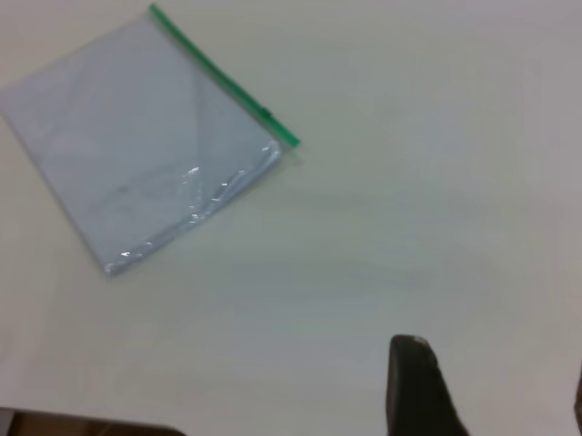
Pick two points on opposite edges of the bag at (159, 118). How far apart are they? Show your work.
Physical size ≈ 23.2 cm
Edge pixels: (51, 188), (226, 75)
Size in the image = sqrt((226 - 51)^2 + (188 - 75)^2) = 208 px
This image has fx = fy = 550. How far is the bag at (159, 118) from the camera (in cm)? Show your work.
Depth = focal length * physical size / size in the image = 550 * 23.2 / 208 = 61.3 cm
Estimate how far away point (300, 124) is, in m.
0.603
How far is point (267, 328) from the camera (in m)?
0.494
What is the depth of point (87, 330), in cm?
51.2
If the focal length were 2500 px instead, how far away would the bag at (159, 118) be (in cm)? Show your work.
Depth = focal length * physical size / size in the image = 2500 * 23.2 / 208 = 278.8 cm
